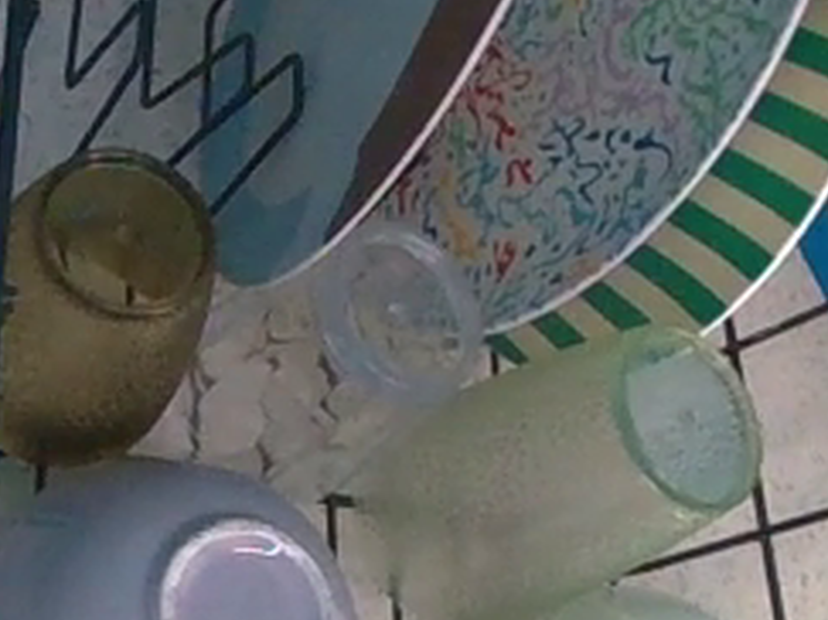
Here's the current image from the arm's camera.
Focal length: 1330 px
Operator: Is the strip of image to the left of the brown cup at pixel x=83, y=301 narrower than the strip to its right? Format: JSON
Robot: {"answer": "yes"}
Operator: When the pale translucent cup at pixel x=543, y=482 is spotted before the brown cup at pixel x=83, y=301 during a straight side-to-side glance across the photo, toward which side, right or left, is the glance moving? Format: JSON
Robot: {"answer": "left"}
